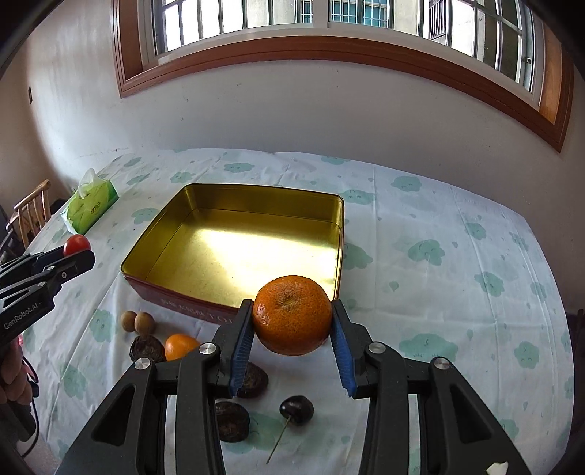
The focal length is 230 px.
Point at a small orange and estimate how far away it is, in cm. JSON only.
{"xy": [291, 310], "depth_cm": 9.8}
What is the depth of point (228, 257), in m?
0.277
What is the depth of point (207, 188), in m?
0.304
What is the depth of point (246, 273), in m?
0.261
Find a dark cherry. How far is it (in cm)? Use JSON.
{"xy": [297, 408], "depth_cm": 14.5}
